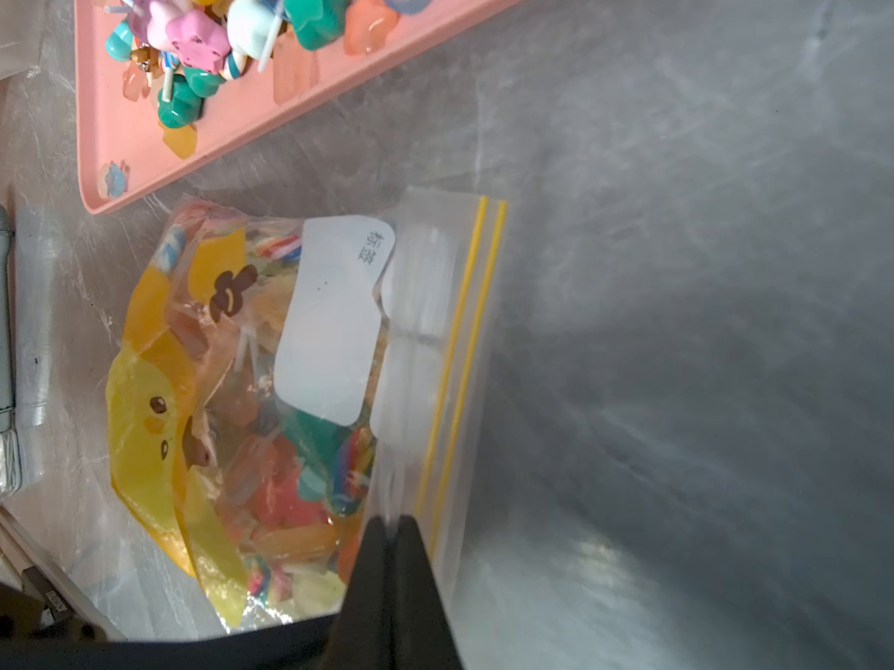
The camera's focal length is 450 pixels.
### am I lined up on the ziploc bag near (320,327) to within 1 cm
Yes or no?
no

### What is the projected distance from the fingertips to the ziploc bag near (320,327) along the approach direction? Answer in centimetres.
about 5.3 cm

